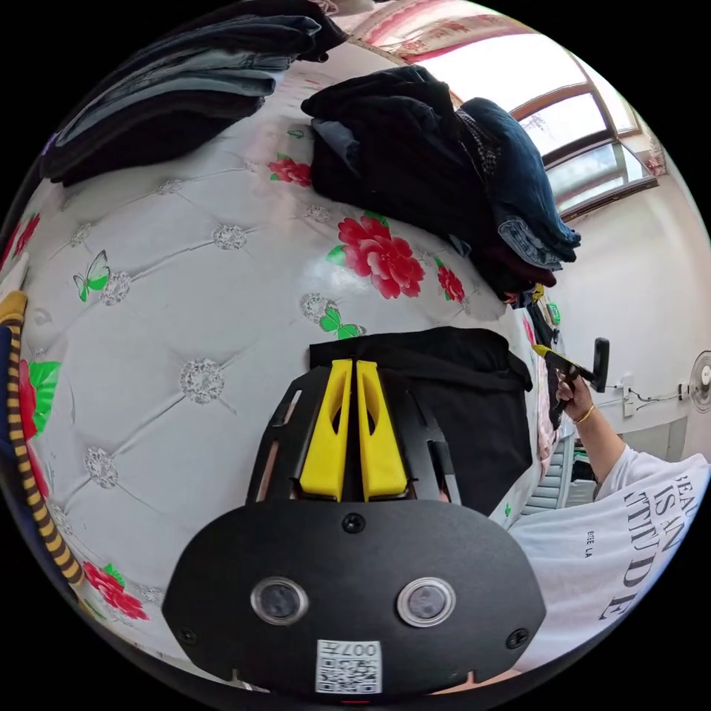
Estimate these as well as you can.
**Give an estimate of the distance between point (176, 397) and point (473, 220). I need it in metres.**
0.445 m.

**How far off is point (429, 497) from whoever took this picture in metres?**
0.056 m.

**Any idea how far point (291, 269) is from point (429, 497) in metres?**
0.190 m.

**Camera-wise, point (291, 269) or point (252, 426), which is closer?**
Point (252, 426).

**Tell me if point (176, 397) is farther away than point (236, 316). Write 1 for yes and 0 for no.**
0

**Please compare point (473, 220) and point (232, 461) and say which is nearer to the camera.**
Point (232, 461).

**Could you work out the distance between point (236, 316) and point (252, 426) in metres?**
0.081 m.

